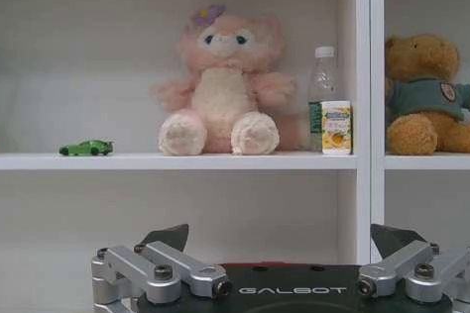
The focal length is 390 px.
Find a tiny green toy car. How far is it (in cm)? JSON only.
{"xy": [92, 147], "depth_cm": 61.0}
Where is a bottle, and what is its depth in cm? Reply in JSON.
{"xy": [321, 89], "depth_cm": 65.3}
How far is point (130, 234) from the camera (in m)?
0.814
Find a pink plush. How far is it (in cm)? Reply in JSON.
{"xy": [229, 52], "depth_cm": 66.6}
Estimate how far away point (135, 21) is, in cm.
80.2
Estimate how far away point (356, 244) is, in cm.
55.2
